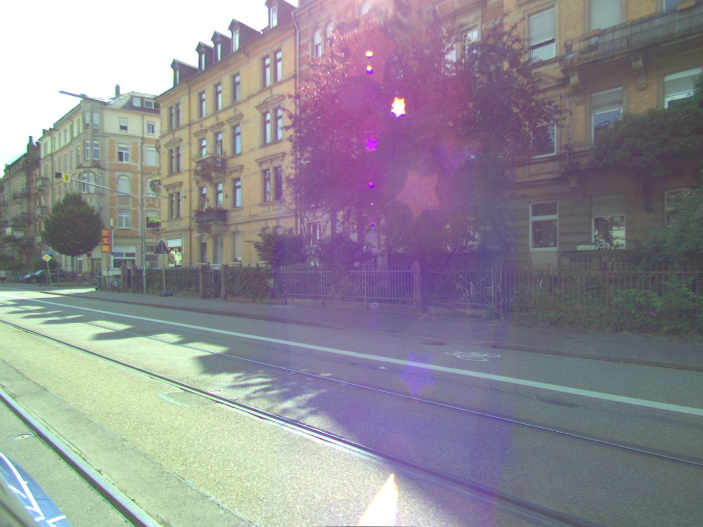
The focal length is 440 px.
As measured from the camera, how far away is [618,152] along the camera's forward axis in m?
12.9

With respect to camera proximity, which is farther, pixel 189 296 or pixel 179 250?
pixel 179 250

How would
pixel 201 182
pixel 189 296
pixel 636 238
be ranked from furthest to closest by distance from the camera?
pixel 201 182 → pixel 189 296 → pixel 636 238

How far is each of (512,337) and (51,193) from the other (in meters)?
69.2

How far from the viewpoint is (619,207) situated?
14.6 metres

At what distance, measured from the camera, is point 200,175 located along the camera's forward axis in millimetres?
32000

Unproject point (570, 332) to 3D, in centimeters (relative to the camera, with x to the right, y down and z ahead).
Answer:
(457, 141, 898)

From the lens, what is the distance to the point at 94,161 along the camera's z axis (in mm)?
50778

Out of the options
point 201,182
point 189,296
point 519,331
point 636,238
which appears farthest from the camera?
point 201,182

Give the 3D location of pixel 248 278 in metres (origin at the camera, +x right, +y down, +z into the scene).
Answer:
(-4.30, 0.62, 18.53)

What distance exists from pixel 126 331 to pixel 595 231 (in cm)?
1496

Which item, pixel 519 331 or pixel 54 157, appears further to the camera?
pixel 54 157

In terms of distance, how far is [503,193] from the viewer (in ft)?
38.4

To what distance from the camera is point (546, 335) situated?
8.69 meters

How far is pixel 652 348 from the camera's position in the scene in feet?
23.7

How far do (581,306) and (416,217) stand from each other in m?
4.40

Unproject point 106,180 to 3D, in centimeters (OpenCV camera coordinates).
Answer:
(-2812, -934, 5160)

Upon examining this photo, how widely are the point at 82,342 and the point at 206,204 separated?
2514cm

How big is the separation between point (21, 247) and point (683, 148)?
84024mm

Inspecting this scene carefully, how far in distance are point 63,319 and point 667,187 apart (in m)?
19.3

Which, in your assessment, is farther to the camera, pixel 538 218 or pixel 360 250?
pixel 538 218

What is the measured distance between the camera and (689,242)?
990cm

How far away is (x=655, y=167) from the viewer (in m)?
12.2
